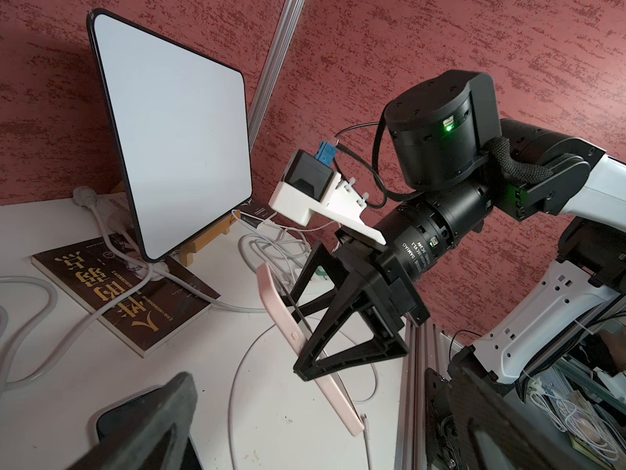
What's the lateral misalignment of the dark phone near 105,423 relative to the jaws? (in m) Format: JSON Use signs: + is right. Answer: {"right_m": -0.218}
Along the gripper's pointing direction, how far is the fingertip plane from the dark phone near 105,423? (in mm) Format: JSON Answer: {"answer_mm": 92}
